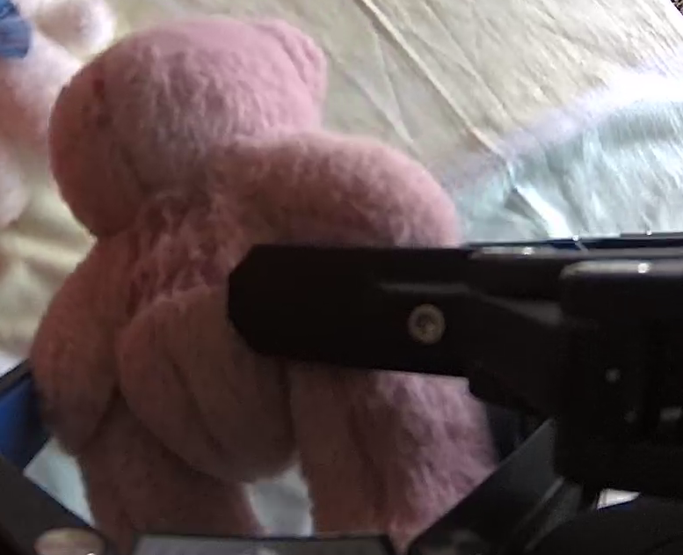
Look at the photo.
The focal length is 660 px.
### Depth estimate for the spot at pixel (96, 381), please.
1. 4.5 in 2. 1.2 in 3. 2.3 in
1

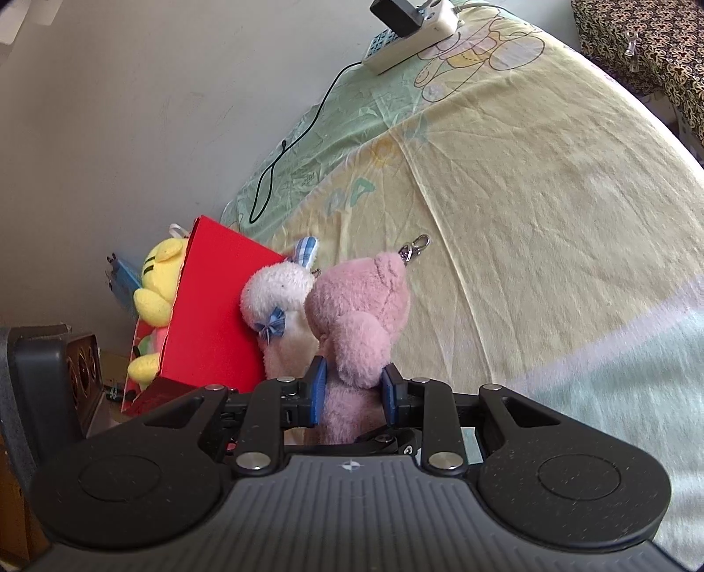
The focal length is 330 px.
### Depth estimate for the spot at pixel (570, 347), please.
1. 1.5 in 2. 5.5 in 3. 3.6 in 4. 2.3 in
2

